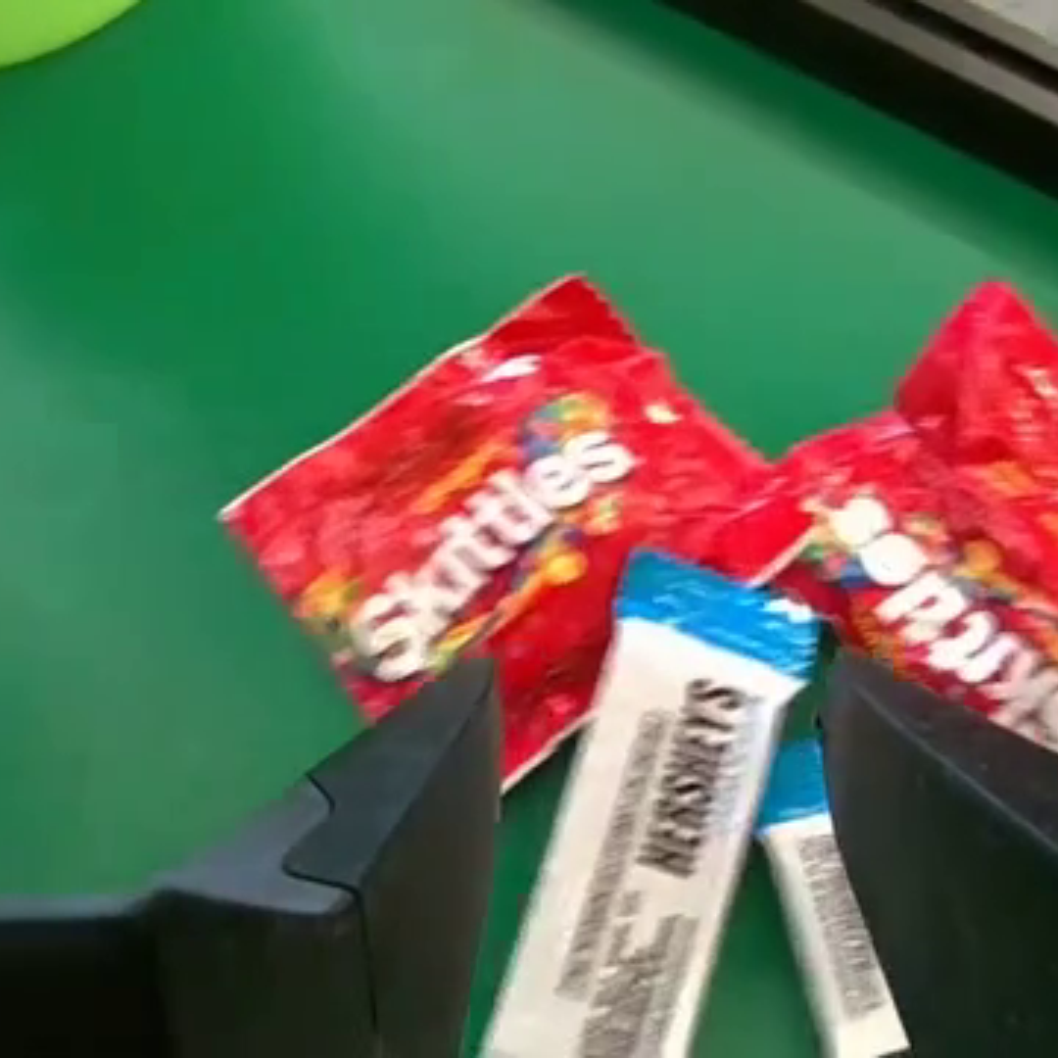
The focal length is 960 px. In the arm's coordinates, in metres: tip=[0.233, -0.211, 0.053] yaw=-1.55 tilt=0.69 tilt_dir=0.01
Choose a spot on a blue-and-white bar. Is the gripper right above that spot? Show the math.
Blue-and-white bar: at (659, 771)
Going straight down, the gripper lands at: (648, 741)
Offset right in the picture ≈ 0.001 m
Offset up in the picture ≈ -0.004 m
Picture right, in the arm's axes = (cos(yaw), sin(yaw)) = (cos(-1.55), sin(-1.55)) = (0.021, -1.000)
Picture up, in the arm's axes = (-sin(yaw), cos(yaw)) = (1.000, 0.021)
Move = offset right × picture right + offset up × picture up = 0.001 × (0.021, -1.000) + (-0.004) × (1.000, 0.021) = (-0.004, -0.001) m
New position = tip + move = (0.233, -0.211) + (-0.004, -0.001) = (0.229, -0.212) m
Length of the move = √((-0.004)² + (-0.001)²) = 0.004 m
Lined up (within 0.02 m)? 0.004 < 0.02, so yes
